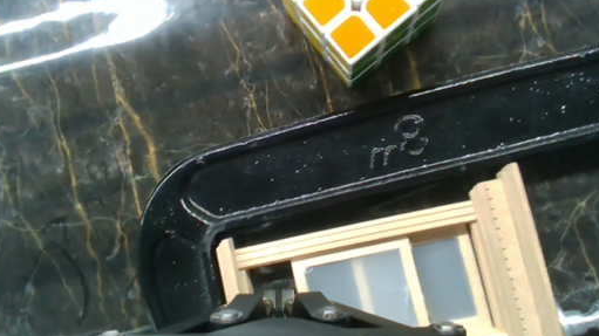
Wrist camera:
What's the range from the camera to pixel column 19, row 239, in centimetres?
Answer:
29.0 cm
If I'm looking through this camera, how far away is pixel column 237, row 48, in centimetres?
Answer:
28.1 cm
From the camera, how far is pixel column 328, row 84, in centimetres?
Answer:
27.5 cm
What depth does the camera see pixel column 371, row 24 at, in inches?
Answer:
8.6 in
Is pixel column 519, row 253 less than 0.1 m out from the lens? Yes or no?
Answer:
no
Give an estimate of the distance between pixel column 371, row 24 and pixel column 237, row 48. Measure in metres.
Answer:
0.088 m
